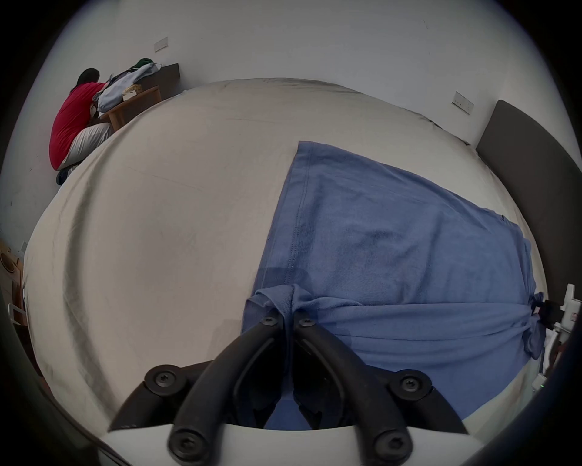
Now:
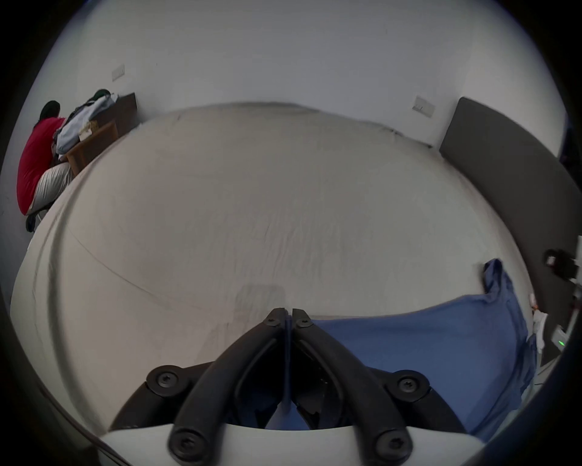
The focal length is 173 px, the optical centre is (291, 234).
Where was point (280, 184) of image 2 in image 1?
[329, 134]
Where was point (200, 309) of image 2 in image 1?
[252, 205]
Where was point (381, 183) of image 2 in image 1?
[418, 153]
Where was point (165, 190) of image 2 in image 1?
[220, 129]
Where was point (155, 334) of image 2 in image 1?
[195, 226]
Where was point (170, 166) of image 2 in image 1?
[223, 115]
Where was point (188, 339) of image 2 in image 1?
[233, 229]
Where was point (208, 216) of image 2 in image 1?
[264, 145]
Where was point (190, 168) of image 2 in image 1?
[243, 117]
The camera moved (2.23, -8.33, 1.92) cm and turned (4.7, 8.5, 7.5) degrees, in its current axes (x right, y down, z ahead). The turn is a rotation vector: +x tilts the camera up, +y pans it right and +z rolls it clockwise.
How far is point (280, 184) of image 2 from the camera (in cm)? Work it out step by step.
In image 1: (329, 134)
Lens distortion: too large to triangulate
Depth ≈ 28.7 cm
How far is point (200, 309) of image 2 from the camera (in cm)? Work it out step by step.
In image 1: (252, 205)
Lens distortion: too large to triangulate
Depth ≈ 14.6 cm
